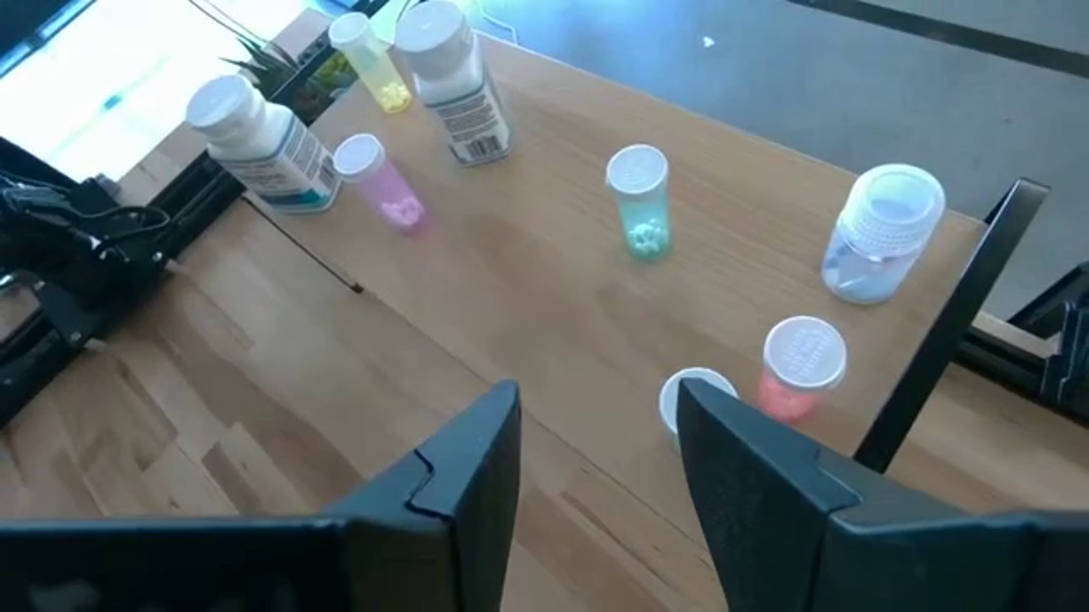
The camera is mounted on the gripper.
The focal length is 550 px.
Operator: A rangefinder aimed at the white cap located at [803, 345] accidentally measured the white-capped bottle located at [266, 150] instead. Is the resulting reading for the white cap located at [803, 345] too high or too low?
Robot: too high
Operator: Which side edge of the image, left or right, would the white-capped bottle located at [266, 150] reach first if pushed sideways along the shortest route out?
Robot: left
Operator: If this photo were flipped top-to-bottom, which side of the white cap located at [803, 345] would the white-capped bottle located at [266, 150] be on: left or right?
Robot: left
